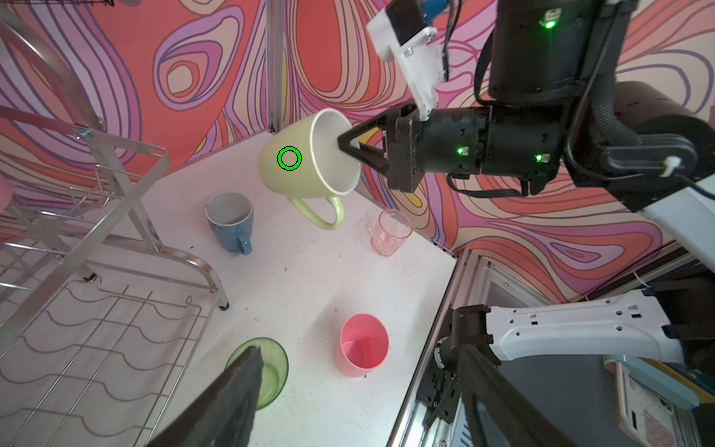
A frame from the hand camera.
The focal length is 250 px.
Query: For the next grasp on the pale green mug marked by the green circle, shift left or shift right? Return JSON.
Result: {"estimate": "left"}
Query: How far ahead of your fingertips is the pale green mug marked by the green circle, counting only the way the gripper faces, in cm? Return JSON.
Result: {"estimate_cm": 18.8}
